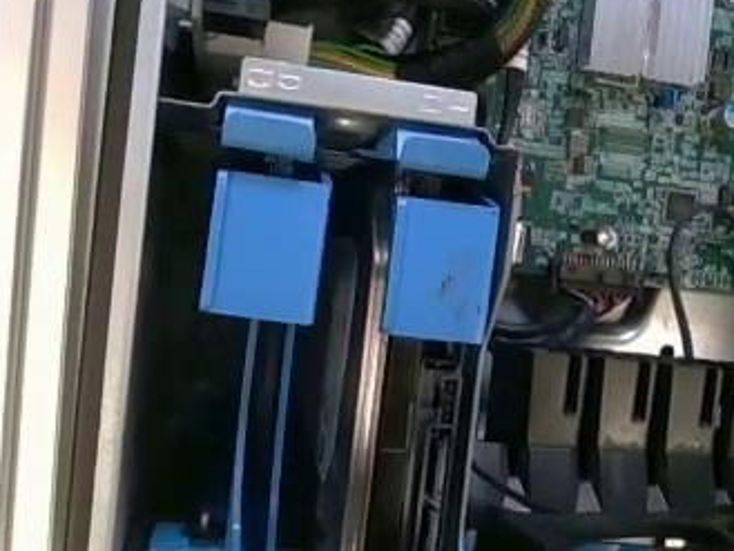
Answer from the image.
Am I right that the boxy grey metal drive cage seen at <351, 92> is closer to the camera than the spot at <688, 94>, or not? yes
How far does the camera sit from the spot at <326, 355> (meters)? about 0.191 m
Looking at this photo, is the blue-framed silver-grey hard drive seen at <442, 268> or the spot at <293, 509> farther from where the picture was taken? the spot at <293, 509>
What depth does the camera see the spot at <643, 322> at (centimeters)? about 32.1 cm
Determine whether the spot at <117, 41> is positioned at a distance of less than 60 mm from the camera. no
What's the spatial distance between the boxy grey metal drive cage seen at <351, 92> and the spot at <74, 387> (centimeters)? about 18.9 cm
